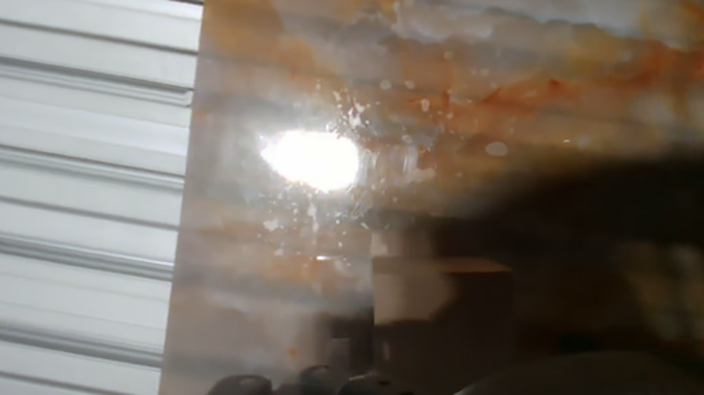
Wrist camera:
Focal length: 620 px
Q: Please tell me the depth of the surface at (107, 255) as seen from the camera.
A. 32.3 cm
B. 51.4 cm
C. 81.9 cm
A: A.
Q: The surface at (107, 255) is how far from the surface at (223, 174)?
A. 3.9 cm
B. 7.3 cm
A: B.
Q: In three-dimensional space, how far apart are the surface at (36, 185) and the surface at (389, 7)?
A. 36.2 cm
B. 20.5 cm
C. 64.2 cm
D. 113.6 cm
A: B.
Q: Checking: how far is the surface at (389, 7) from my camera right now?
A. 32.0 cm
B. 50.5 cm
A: A.
